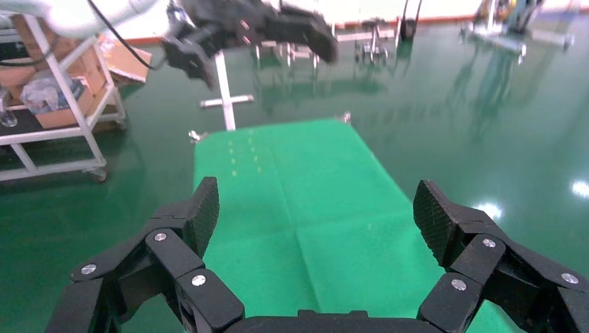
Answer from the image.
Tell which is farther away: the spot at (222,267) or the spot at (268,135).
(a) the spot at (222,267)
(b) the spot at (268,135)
(b)
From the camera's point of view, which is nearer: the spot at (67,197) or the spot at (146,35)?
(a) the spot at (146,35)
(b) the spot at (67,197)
(b)
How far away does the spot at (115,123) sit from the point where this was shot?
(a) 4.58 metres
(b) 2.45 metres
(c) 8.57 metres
(b)
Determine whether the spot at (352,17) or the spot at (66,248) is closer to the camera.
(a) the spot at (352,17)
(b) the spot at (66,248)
(b)
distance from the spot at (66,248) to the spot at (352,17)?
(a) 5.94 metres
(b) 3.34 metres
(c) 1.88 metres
(b)
